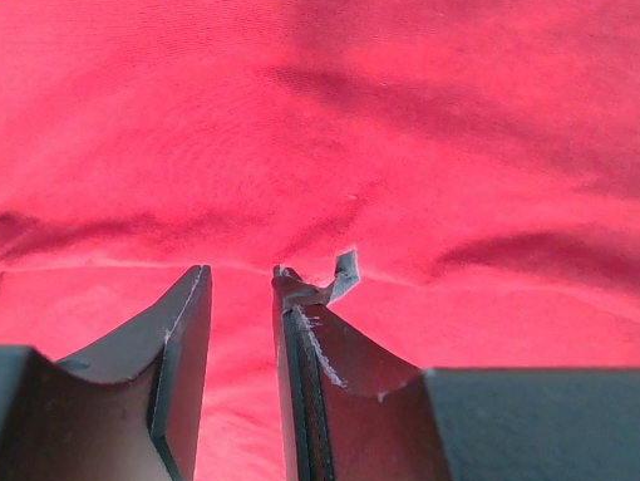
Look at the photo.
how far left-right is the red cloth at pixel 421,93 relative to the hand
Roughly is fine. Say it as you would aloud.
six centimetres to the right
